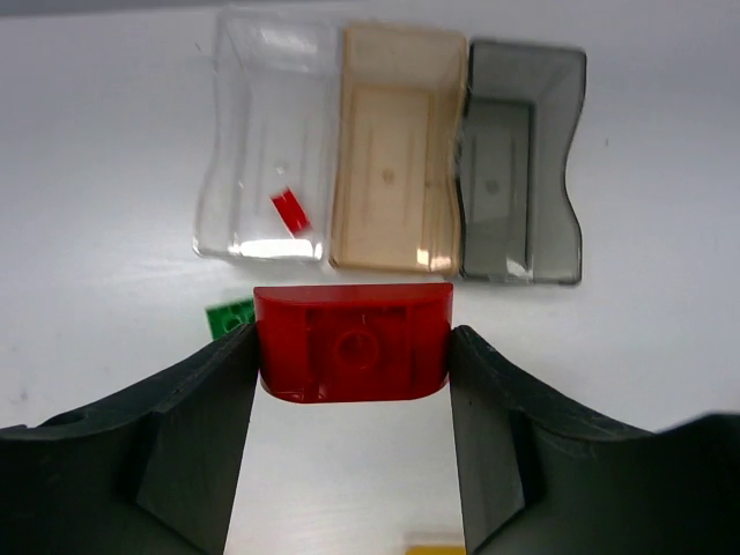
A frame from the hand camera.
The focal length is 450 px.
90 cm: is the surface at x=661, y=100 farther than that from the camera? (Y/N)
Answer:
N
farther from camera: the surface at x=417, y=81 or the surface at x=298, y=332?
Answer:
The surface at x=417, y=81 is the more distant one.
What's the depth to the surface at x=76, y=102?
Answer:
That's 33.7 cm.
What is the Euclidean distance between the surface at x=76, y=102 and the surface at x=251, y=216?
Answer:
I get 15.8 cm.
